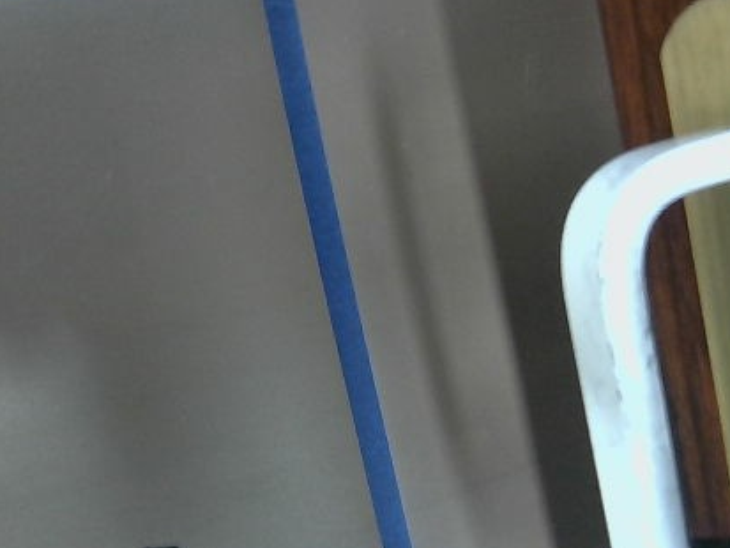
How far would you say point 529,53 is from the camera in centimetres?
28.6

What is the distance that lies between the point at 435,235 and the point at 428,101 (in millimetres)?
45

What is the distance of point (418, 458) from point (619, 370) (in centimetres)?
15.7

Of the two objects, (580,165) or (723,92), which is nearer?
(723,92)

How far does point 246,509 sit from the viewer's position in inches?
10.45

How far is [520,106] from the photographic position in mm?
286

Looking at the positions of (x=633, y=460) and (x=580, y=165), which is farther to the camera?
(x=580, y=165)

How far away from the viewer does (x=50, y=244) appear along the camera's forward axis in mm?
240

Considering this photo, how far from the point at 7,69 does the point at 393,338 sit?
0.14m

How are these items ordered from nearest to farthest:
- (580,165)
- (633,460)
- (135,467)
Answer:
(633,460) < (135,467) < (580,165)

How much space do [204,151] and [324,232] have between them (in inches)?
1.81

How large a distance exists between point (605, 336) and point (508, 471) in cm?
17.0

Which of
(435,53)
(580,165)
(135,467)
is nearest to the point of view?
(135,467)

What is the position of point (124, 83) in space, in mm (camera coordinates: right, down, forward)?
(-72, -57, 243)

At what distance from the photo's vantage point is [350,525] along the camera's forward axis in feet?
0.91

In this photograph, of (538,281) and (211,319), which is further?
(538,281)

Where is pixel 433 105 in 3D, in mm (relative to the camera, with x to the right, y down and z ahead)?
(23, -57, 276)

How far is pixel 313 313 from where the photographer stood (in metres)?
0.27

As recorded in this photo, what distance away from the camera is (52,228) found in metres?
0.24

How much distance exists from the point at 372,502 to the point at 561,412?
0.254 feet

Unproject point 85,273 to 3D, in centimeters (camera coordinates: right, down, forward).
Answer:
(-8.3, 0.0, 24.4)

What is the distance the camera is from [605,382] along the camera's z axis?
5.46 inches

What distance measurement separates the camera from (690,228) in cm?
15.5
